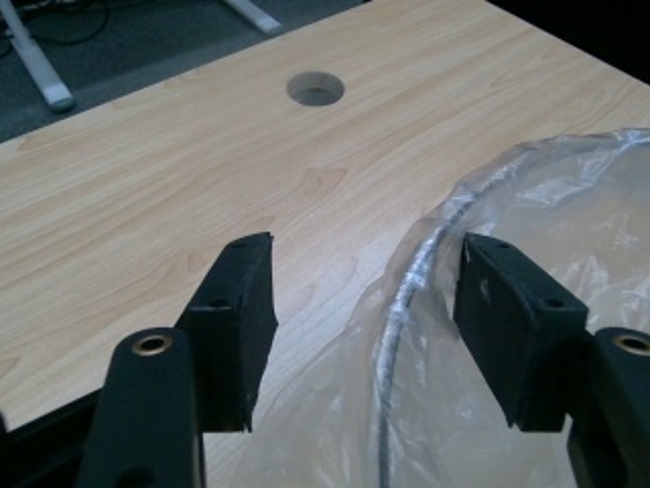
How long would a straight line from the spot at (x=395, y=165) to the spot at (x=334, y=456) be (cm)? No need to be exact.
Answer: roughly 20 cm
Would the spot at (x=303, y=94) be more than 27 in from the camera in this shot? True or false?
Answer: false
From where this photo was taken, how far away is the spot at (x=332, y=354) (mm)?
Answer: roughly 241 mm
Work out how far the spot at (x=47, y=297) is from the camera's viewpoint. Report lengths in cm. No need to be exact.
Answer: roughly 25 cm
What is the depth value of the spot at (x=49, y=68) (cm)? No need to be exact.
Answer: roughly 139 cm
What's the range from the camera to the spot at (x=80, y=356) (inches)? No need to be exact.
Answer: roughly 9 in
